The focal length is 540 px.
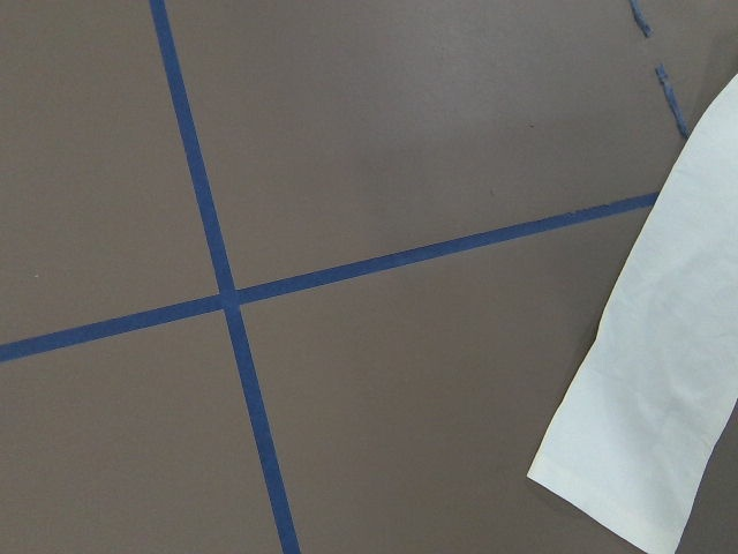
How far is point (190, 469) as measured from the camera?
32.1 centimetres

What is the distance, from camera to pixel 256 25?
0.390m

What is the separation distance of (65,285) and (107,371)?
59 mm

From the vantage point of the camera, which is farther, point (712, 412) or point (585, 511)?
point (712, 412)

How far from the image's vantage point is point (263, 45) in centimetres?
38.8

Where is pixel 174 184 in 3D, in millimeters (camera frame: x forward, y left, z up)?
(354, 128, 63)

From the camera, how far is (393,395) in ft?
1.175

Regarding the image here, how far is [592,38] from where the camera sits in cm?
45.9

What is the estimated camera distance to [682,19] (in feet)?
1.600

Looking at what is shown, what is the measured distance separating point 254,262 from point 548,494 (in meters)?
0.255

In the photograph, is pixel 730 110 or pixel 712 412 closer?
pixel 712 412

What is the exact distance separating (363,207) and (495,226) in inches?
3.96

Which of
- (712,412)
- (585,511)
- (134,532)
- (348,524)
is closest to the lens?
(134,532)

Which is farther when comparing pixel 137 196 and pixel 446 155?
pixel 446 155

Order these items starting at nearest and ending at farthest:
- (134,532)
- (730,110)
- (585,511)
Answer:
(134,532) < (585,511) < (730,110)

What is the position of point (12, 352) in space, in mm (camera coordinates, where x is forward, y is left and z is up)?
(312, 209, -42)

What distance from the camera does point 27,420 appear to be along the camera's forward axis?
30.7 centimetres

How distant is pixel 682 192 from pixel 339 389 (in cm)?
32.3

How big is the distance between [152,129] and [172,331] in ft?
0.447

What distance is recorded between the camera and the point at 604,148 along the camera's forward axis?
17.23 inches

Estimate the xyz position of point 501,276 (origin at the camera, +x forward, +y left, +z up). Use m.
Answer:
(0.394, -0.096, 0.003)

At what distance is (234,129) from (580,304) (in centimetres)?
28.2

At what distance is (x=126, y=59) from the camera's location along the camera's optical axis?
0.364 meters
